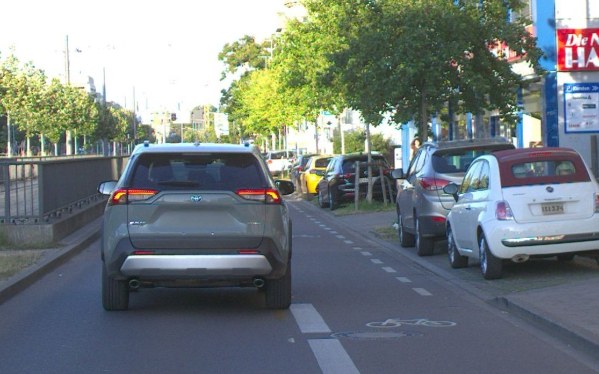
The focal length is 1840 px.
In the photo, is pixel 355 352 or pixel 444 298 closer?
pixel 355 352

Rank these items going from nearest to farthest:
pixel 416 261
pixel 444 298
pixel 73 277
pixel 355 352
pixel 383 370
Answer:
pixel 383 370 < pixel 355 352 < pixel 444 298 < pixel 73 277 < pixel 416 261

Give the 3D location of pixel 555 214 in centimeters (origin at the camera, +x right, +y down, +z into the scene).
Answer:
(295, 31, 2117)

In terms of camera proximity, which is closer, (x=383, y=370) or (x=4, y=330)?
(x=383, y=370)

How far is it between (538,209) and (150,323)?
6.23 m

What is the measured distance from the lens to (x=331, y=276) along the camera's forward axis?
23.0 m

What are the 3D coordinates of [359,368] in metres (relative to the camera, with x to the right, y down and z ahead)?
(0.43, 1.29, 13.17)

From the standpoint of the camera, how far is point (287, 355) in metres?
14.0

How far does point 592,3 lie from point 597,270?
911 inches

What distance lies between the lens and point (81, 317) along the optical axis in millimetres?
17396

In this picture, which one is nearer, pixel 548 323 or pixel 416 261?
pixel 548 323

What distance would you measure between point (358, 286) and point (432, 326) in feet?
16.1

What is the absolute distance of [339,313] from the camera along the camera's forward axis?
17575 millimetres

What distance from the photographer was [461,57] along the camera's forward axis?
1289 inches

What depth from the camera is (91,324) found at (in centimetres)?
1661

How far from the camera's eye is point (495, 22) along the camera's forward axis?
33.6 metres

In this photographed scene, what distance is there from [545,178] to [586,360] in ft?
26.7

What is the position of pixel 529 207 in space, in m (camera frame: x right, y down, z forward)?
(2.66, 0.24, 21.27)

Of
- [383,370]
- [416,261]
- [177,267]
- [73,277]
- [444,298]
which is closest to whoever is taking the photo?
[383,370]

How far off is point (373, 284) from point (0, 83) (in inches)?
2332

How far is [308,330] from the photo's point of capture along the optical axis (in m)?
15.8

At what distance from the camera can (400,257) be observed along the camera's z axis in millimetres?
26421

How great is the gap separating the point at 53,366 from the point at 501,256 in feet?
30.1
